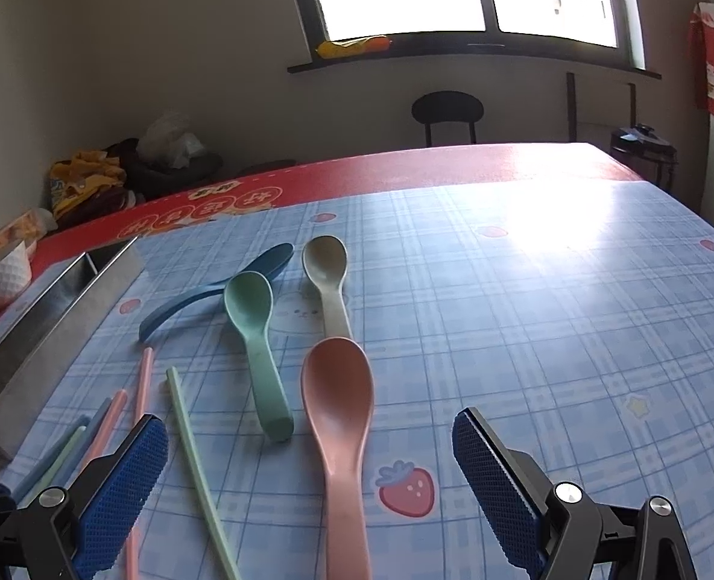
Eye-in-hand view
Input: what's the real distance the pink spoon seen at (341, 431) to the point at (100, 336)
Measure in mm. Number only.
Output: 252
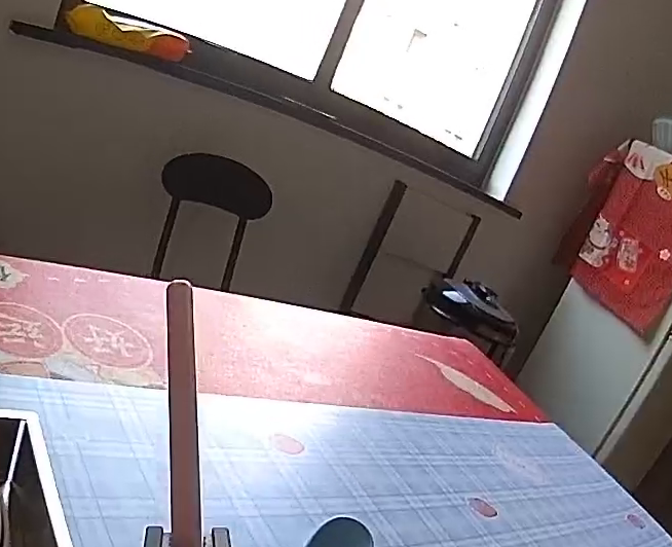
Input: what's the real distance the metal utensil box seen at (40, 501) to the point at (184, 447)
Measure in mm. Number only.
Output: 171
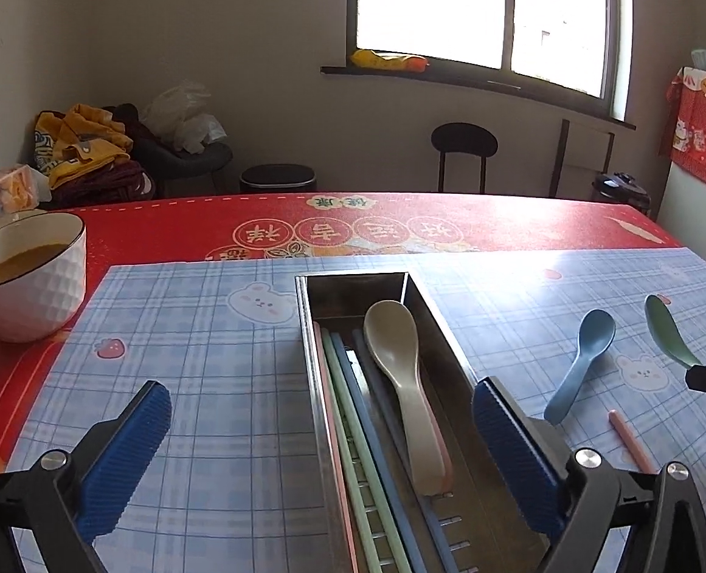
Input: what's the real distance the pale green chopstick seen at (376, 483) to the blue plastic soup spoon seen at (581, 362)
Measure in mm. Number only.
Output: 180
